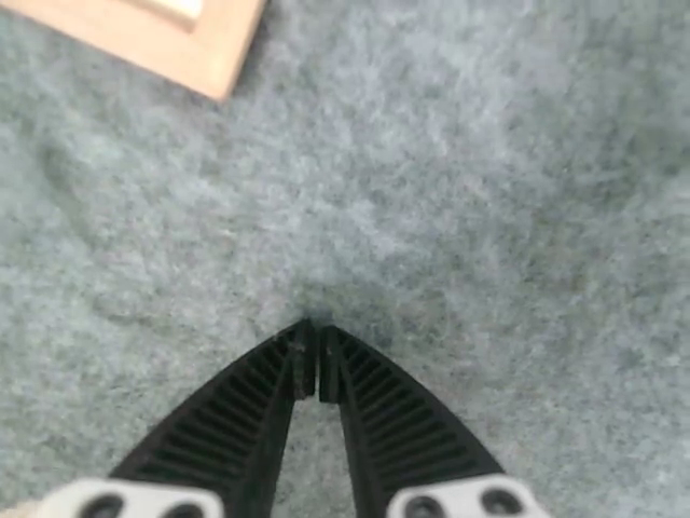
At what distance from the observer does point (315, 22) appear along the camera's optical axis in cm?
10.0

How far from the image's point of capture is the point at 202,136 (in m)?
0.104

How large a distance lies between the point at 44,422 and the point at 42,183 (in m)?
0.060

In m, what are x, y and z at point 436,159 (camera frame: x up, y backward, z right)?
(0.023, -0.109, 0.018)

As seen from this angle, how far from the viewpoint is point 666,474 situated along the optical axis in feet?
0.458

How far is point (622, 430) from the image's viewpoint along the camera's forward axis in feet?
0.439

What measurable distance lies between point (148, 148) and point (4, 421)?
7.8 centimetres

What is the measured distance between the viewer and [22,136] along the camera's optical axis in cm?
10.1

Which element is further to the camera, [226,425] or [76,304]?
[76,304]

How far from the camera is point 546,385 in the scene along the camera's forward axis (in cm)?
12.8

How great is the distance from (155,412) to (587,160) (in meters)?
0.120

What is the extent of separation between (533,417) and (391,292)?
2.10 inches

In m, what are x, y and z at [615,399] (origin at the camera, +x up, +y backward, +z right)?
(-0.038, -0.131, 0.070)

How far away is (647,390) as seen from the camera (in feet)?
0.429

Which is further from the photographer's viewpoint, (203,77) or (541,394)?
(541,394)

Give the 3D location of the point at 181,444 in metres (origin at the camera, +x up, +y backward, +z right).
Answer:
(-0.032, -0.085, -0.030)

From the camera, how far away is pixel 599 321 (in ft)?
0.405

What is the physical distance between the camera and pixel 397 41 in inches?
4.02

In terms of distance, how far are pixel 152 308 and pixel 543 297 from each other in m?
0.094

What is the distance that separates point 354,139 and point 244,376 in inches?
2.19

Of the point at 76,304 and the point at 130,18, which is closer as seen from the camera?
the point at 130,18
